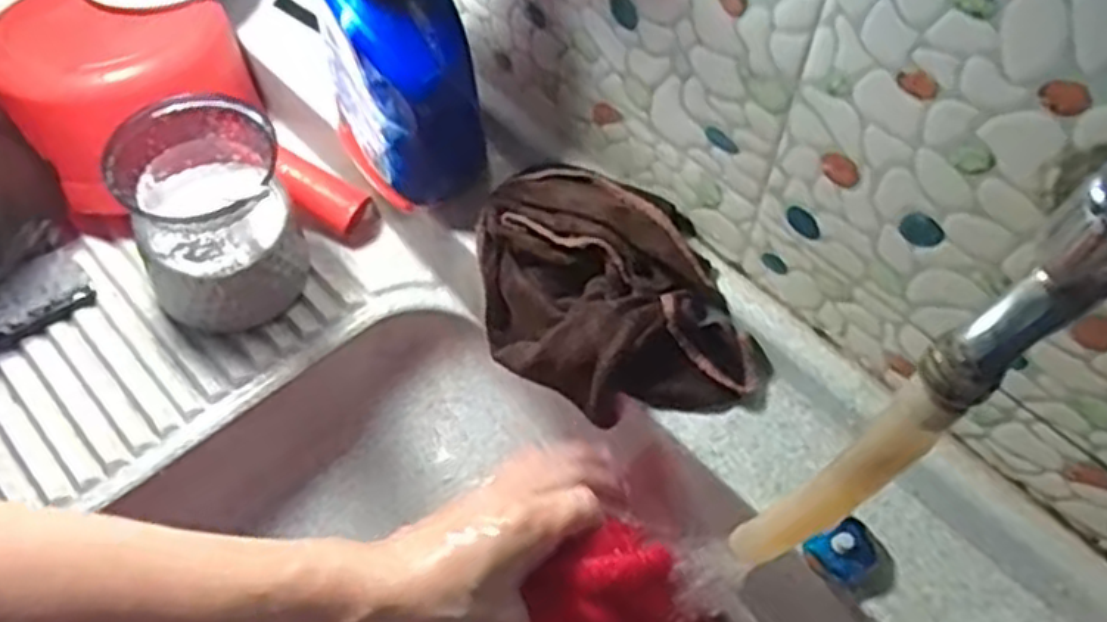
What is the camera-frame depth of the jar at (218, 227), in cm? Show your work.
Opposite edges: (170, 98), (247, 330)
Actual size across the view ≈ 16.0 cm
Size in the image = √((247 − 170)² + (330 − 98)²) = 244 px
Focal length ≈ 900 px
Distance = focal length × actual size ÷ size in the image = 900 × 16.0 ÷ 244 = 59.0 cm
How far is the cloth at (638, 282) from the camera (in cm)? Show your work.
Opposite edges: (491, 357), (769, 359)
Actual size across the view ≈ 16.4 cm
Size in the image = √((769 − 491)² + (359 − 357)²) = 278 px
Distance = focal length × actual size ÷ size in the image = 900 × 16.4 ÷ 278 = 53.1 cm
